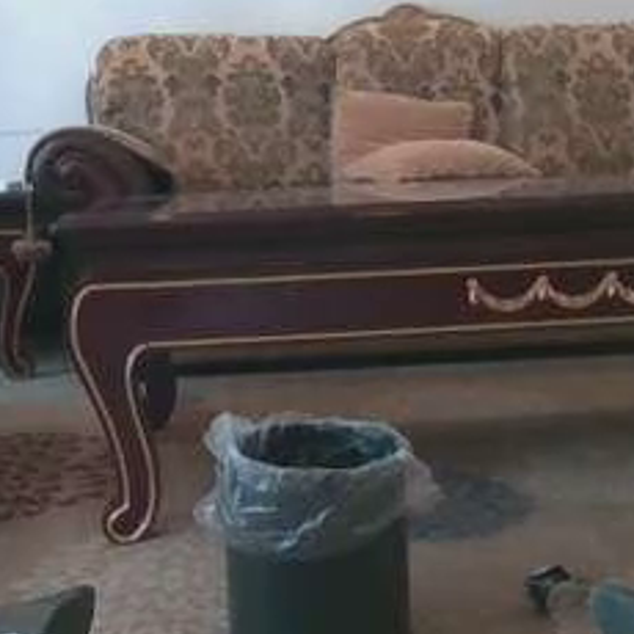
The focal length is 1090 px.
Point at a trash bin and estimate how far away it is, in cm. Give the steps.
Pixel: (310, 508)
Edges: (227, 555), (406, 555)
Apparent size = 406 − 227 = 179 px
Actual size ≈ 20.2 cm
Distance from the camera = focal length × actual size ÷ apparent size = 1090 × 20.2 ÷ 179 = 123.0 cm
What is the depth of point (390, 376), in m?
2.817
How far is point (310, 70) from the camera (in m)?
3.408
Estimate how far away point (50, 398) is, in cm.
272.6
